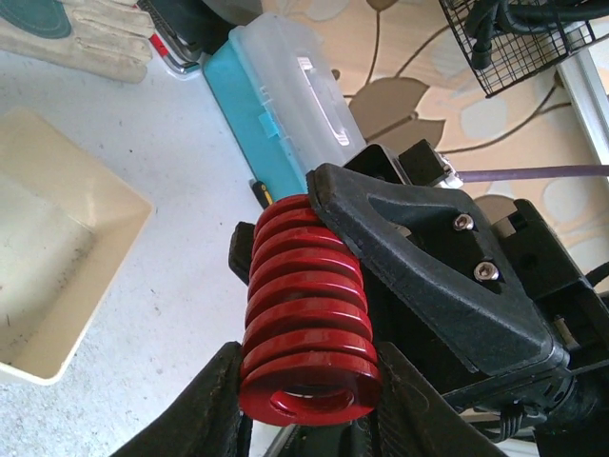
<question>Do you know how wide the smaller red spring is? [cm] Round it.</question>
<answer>3 centimeters</answer>
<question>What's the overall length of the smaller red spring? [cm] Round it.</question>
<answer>5 centimeters</answer>
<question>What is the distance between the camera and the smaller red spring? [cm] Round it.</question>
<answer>7 centimeters</answer>
